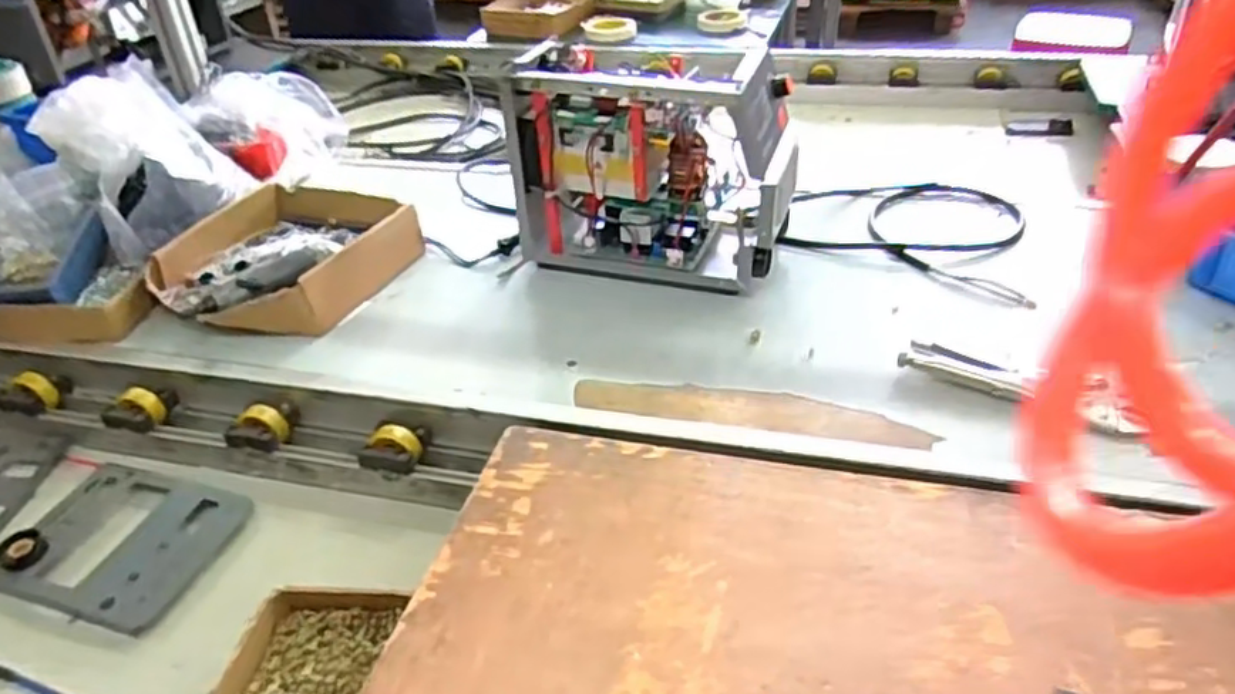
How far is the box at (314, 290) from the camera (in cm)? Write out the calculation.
Edge pixels: (159, 248), (404, 271)
Real size ≈ 29.4 cm
Apparent size = √((404 − 159)² + (271 − 248)²) = 246 px
Focal length ≈ 850 px
Depth = focal length × real size / apparent size = 850 × 29.4 / 246 = 101.6 cm
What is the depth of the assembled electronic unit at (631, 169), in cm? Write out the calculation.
Edge pixels: (509, 167), (799, 167)
Real size ≈ 32.4 cm
Apparent size = 799 − 509 = 290 px
Depth = focal length × real size / apparent size = 850 × 32.4 / 290 = 95.0 cm
